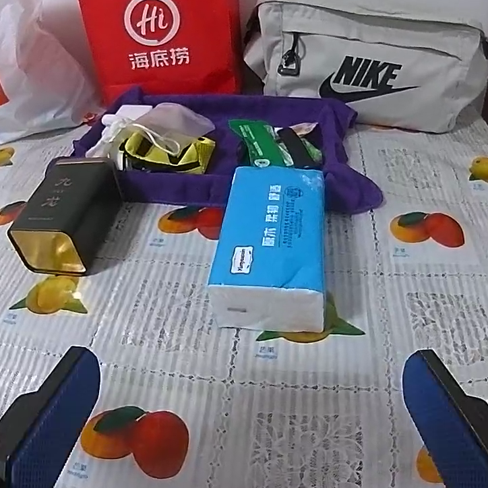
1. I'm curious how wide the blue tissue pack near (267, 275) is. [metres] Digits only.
0.08
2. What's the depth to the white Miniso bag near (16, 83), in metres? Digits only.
0.52
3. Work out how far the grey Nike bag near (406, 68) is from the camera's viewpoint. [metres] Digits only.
0.52
